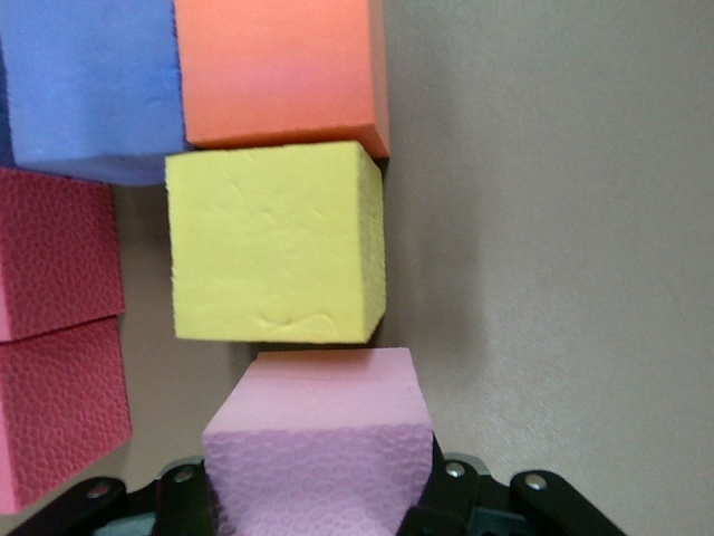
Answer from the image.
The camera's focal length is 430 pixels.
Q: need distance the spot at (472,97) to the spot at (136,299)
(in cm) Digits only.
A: 17.5
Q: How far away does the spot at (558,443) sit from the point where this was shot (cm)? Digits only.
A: 17.8
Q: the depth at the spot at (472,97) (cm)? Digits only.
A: 17.4
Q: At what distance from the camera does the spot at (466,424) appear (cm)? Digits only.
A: 18.3
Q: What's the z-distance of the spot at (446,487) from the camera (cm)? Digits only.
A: 10.5
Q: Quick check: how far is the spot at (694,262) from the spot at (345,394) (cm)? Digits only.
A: 14.4
